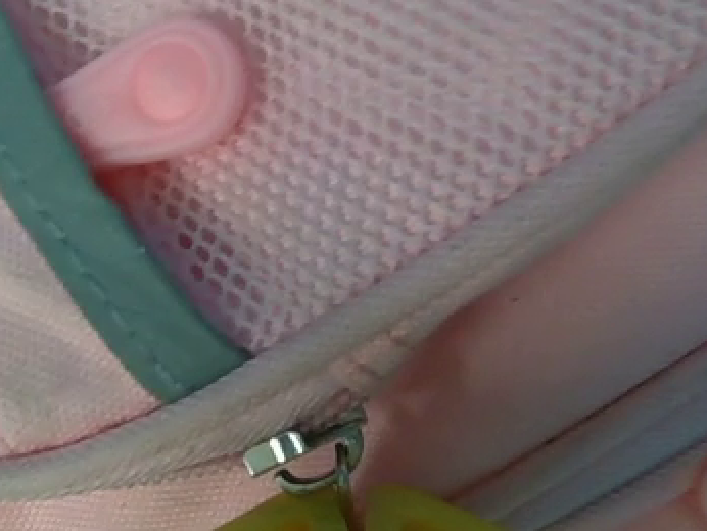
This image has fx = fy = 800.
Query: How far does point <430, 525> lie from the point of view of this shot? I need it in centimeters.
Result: Point <430, 525> sits about 8.1 centimeters away.
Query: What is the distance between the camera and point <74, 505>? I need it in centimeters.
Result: Close to 9.4 centimeters.
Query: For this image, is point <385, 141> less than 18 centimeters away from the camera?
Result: Yes.
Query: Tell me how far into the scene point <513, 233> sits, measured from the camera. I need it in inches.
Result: Point <513, 233> sits about 3.0 inches away.
